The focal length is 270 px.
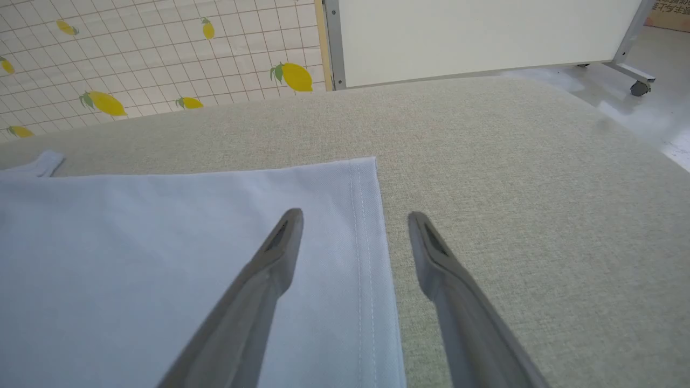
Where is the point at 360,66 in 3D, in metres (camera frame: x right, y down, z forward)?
(0.053, -0.472, 0.976)

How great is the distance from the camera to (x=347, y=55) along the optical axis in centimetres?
94.4

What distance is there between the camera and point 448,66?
100.8 centimetres

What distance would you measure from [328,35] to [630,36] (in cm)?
117.6

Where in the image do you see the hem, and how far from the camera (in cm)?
[366, 259], 15.8 cm

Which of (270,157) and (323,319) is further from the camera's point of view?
(270,157)

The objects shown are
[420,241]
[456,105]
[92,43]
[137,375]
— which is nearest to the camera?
[420,241]

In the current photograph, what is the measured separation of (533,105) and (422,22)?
2.527ft

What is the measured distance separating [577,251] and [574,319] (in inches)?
1.85

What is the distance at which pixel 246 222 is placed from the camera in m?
0.18

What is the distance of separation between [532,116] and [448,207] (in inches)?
7.10

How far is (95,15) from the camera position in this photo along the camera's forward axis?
0.64 m

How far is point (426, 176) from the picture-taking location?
0.679 ft

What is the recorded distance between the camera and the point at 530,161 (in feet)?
0.72

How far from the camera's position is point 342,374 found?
119mm

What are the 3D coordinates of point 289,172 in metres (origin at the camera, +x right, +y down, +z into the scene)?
(-0.044, -0.017, 0.206)

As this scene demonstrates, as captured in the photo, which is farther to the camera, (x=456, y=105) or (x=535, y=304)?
(x=456, y=105)

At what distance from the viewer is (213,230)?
180 millimetres
